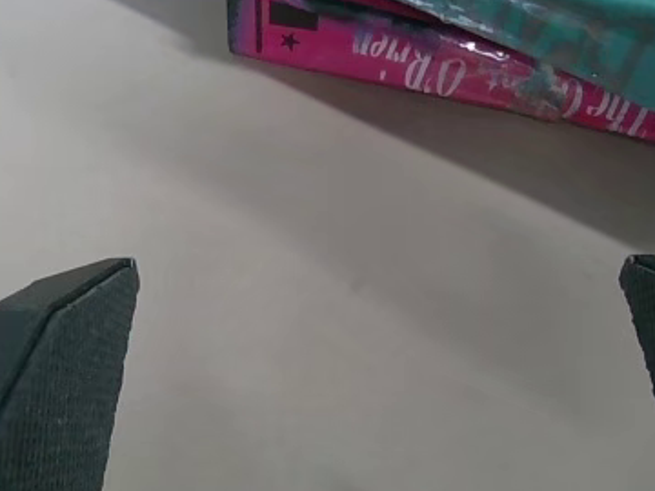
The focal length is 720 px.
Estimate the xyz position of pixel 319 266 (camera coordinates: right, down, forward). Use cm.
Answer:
(-0.2, 0.5, 16.9)

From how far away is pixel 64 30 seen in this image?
0.717ft

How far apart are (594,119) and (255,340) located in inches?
4.47

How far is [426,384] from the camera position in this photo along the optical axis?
15.2 cm

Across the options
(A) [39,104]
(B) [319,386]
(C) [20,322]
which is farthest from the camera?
(A) [39,104]

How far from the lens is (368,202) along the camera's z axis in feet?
0.59

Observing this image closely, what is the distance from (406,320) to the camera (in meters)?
0.16

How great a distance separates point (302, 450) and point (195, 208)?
0.07 meters

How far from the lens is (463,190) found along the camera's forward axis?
0.605 feet

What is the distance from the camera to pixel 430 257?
0.565 ft

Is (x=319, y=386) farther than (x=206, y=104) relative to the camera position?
No

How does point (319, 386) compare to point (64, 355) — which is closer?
point (64, 355)

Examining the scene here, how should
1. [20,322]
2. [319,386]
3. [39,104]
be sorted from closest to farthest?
[20,322] → [319,386] → [39,104]

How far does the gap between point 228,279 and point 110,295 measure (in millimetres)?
74

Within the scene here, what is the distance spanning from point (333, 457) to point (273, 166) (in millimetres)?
78

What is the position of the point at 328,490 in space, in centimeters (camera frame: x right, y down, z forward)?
(0.0, 4.6, 13.7)

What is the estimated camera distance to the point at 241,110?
7.77 inches

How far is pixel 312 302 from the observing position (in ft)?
0.53

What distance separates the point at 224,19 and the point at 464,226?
0.10 metres

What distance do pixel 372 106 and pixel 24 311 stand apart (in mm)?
141

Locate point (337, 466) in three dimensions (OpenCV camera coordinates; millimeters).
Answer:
(2, 43, 140)

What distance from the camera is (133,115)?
0.641 ft

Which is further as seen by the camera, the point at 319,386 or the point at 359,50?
the point at 359,50
